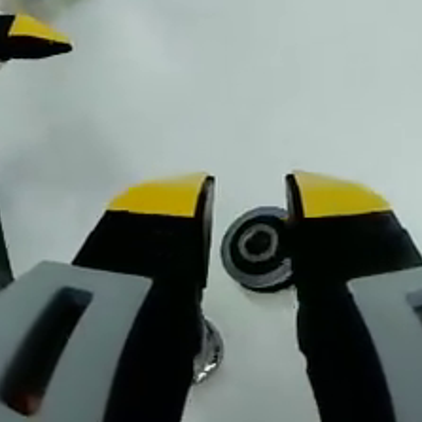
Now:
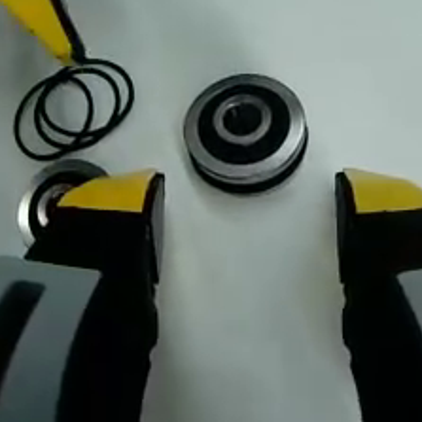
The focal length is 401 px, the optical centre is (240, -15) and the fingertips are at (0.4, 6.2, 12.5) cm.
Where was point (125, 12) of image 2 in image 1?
[133, 173]
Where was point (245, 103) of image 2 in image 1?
[257, 231]
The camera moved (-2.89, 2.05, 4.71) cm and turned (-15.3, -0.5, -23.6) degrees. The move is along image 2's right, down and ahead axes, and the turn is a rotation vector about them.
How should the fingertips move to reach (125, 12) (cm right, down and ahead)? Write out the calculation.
Same point in image 1: (133, 173)
Lens distortion: too large to triangulate
Estimated depth ≈ 20.3 cm
Right of the camera ≈ -6.0 cm
Down from the camera ≈ 1.4 cm
Offset = (right, down, depth) - fingertips = (-6.0, 1.4, 20.3) - (0.4, 6.2, 12.5) = (-6.4, -4.8, 7.8) cm
Between the fingers? no
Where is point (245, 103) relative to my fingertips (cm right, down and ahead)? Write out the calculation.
Same point in image 1: (257, 231)
Lens distortion: too large to triangulate
Estimated depth ≈ 13.2 cm
Right of the camera = (x - centre x) · depth / focal length = (245 - 240) · 13.2 / 401 = 0.2 cm
Down from the camera = (y - centre y) · depth / focal length = (103 - (-15)) · 13.2 / 401 = 3.9 cm
Offset = (right, down, depth) - fingertips = (0.2, 3.9, 13.2) - (0.4, 6.2, 12.5) = (-0.2, -2.3, 0.7) cm
Between the fingers? no
